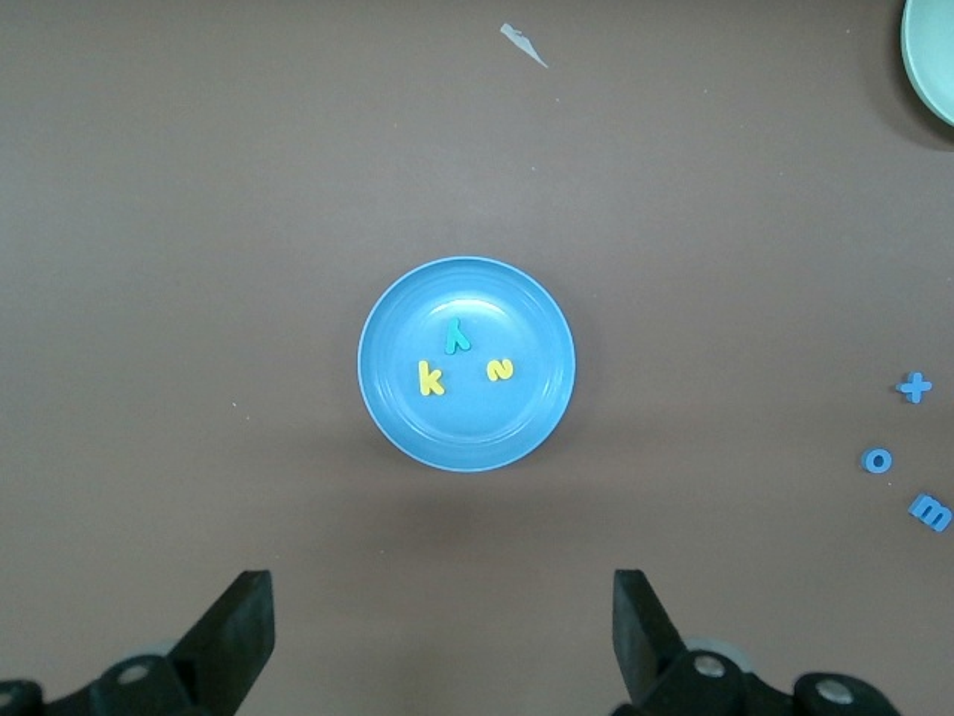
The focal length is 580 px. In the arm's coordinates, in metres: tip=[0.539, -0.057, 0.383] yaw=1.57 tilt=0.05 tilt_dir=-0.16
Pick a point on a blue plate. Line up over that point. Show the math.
Blue plate: pixel (465, 349)
Going straight down, the gripper lands at: (474, 375)
Error right in the image ≈ -0.007 m
Error up in the image ≈ 0.024 m
Image right, in the arm's axes = (cos(yaw), sin(yaw)) = (cos(1.57), sin(1.57)) = (0.001, 1.000)
Image up, in the arm's axes = (-sin(yaw), cos(yaw)) = (-1.000, 0.001)
Move = error right · image right + error up · image up = -0.007 · (0.001, 1.000) + 0.024 · (-1.000, 0.001) = (-0.024, -0.007) m
Goal = tip + move = (0.539, -0.057) + (-0.024, -0.007) = (0.515, -0.064) m
Length of the move = √((-0.024)² + (-0.007)²) = 0.025 m
Lined up already (within 0.02 m)? 0.025 ≥ 0.02, so no
